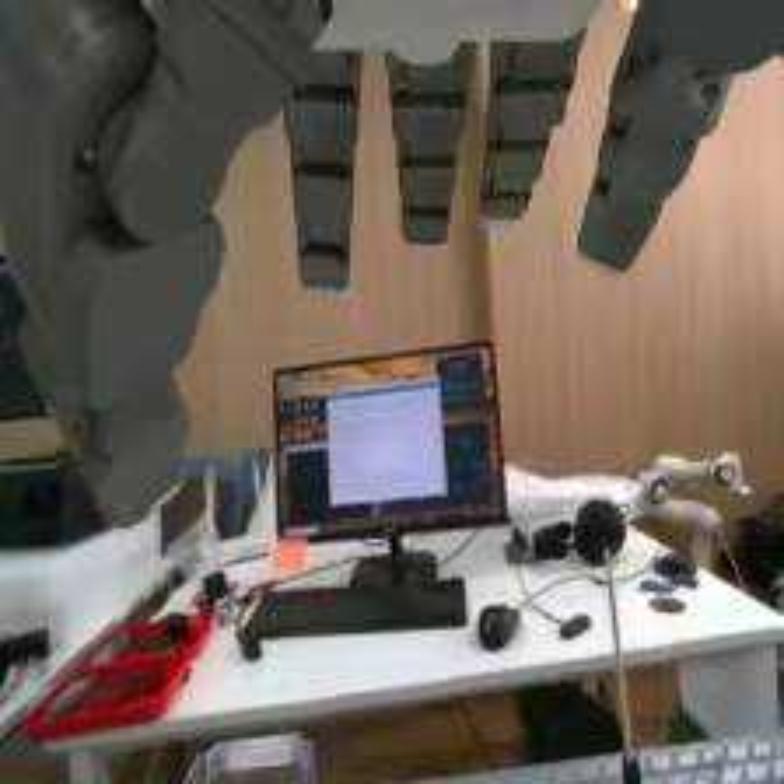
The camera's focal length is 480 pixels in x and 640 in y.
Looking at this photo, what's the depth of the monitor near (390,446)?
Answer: The depth is 111.2 centimetres.
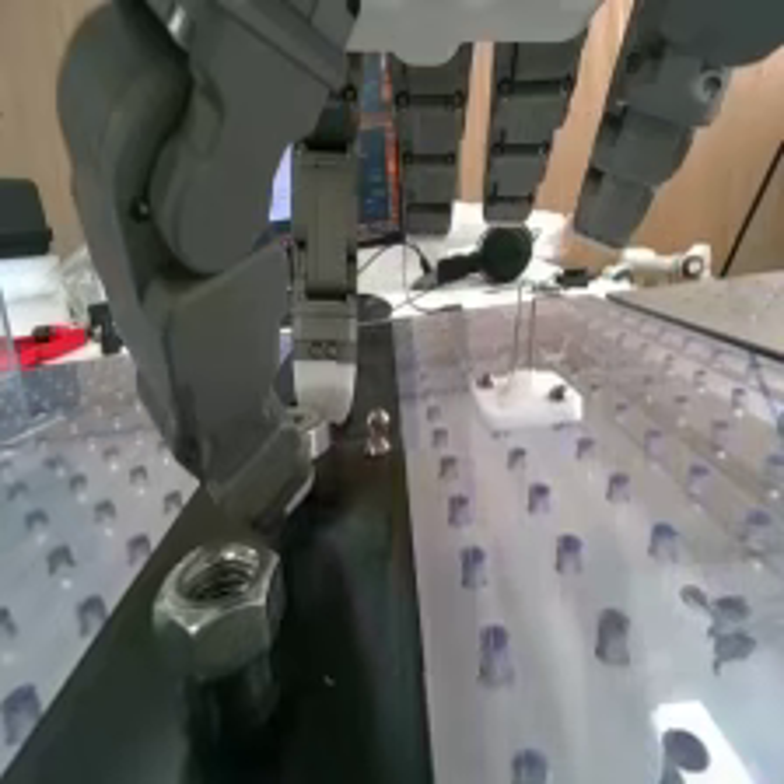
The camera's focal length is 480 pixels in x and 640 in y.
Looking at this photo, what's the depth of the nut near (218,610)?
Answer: The depth is 7.4 centimetres.
